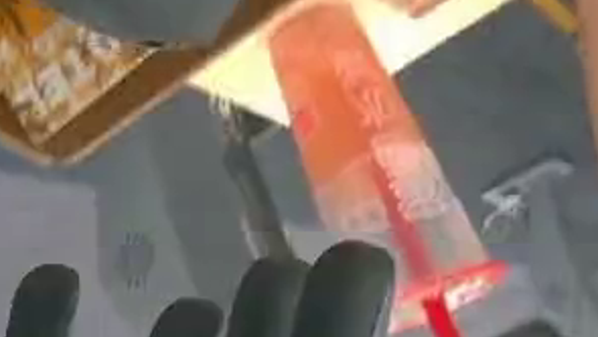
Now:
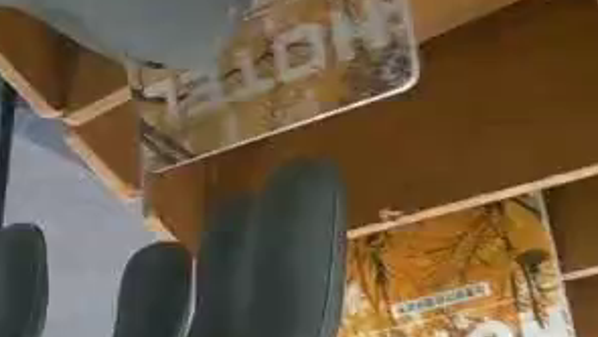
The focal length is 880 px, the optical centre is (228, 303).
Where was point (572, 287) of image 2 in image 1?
out of view
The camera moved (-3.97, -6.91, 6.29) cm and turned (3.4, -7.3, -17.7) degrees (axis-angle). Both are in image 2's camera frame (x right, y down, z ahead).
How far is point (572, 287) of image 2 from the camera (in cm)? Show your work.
Match in image 1: out of view, so can't triangulate
Depth ≈ 20.9 cm
